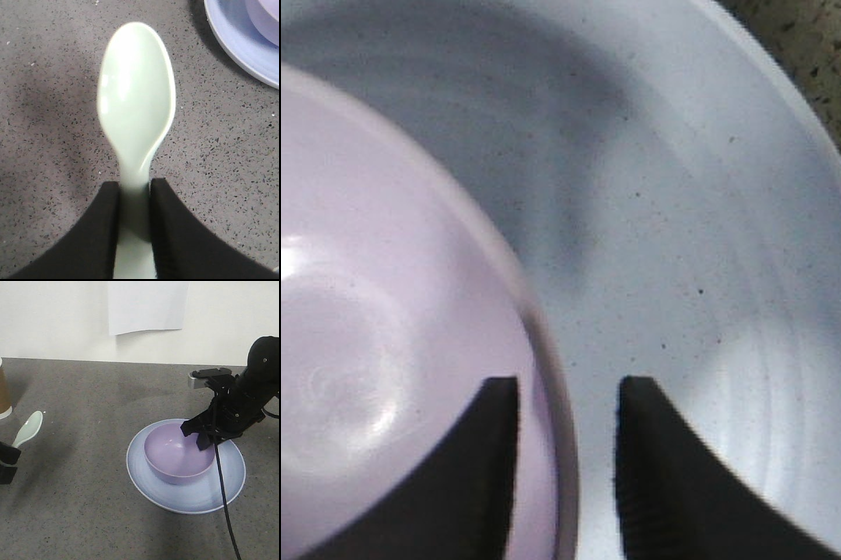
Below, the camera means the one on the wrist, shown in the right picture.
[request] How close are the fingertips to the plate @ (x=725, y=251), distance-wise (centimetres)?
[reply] 5 centimetres
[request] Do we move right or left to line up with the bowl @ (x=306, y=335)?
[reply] left
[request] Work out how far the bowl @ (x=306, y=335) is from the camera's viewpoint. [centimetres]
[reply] 16 centimetres
